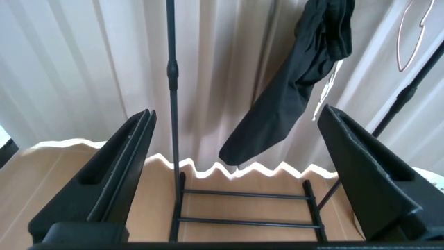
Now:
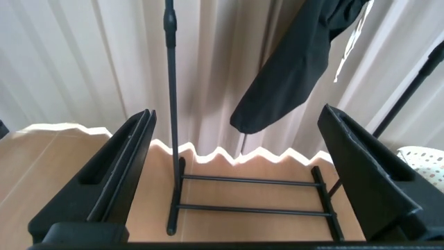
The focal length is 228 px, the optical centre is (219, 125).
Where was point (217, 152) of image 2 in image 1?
[215, 167]
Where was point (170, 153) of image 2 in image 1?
[171, 168]
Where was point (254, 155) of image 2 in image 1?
[250, 169]
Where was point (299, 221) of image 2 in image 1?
[290, 233]
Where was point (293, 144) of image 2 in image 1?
[287, 158]
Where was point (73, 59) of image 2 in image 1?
[82, 86]
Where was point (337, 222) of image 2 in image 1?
[324, 234]
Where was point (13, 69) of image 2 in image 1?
[27, 95]
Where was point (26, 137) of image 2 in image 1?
[34, 153]
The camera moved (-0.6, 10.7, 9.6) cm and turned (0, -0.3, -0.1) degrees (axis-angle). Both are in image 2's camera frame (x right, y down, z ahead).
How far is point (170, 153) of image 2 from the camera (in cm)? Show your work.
Match in image 1: (171, 168)
Lens distortion: small
Corrected for the turn = (171, 168) rotated by (0, 0.3, 0.1) degrees = (172, 168)
Shift in y = 168 − 153 = 15 px
Pixels from centre = 168 − 125 = 43 px
Depth = (focal length × move down − pixels from centre × move ahead) / shift = (228 × 10.7 − 43 × 9.6) / 15 = (2439.6 − 412.8) / 15 = 2026.8 / 15 = 135.1 cm
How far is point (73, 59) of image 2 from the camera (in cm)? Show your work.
Match in image 1: (82, 86)
Lens distortion: small
Corrected for the turn = (82, 86) rotated by (0, 0.3, 0.1) degrees = (84, 86)
Shift in y = 86 − 59 = 27 px
Pixels from centre = 86 − 125 = -39 px
Depth = (focal length × move down − pixels from centre × move ahead) / shift = (228 × 10.7 − (-39) × 9.6) / 27 = (2439.6 − (-374.4)) / 27 = 2814 / 27 = 104.2 cm
